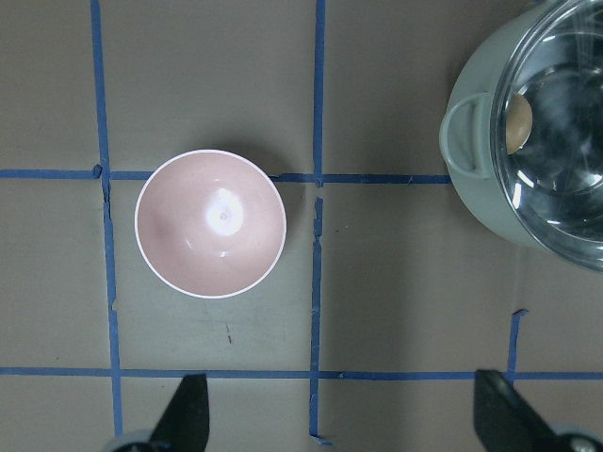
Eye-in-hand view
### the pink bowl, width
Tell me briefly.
My estimate is 14.8 centimeters.

